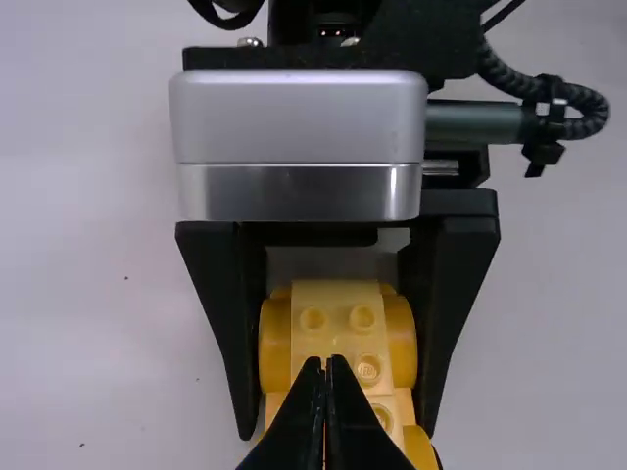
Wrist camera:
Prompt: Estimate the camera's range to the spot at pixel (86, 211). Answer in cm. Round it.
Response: 20

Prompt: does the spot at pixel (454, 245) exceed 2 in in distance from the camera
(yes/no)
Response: Yes.

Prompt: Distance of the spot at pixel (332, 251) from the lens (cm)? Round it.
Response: 19

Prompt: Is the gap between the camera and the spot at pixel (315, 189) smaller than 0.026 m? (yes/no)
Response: No.

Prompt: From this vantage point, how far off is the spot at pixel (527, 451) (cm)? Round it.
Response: 14

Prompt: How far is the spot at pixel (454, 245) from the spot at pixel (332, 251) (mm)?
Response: 80

